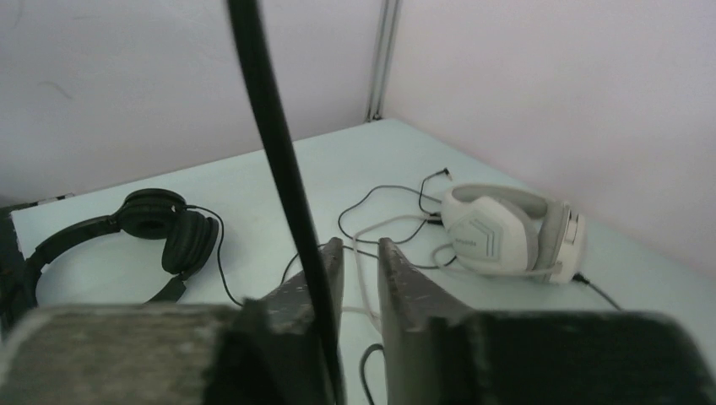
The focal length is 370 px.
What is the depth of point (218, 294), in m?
0.385
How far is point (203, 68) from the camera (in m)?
0.587
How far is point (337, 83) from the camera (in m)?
0.795
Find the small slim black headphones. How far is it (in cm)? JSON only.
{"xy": [155, 217], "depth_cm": 40.1}
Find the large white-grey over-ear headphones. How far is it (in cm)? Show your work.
Position in the image: (488, 213)
Opposite edges: (444, 223), (584, 241)
Size in the image = sqrt((584 - 444)^2 + (241 - 223)^2) = 141 px
Actual size: about 16.0 cm
Depth = focal length * actual size / size in the image = 370 * 16.0 / 141 = 42.0 cm
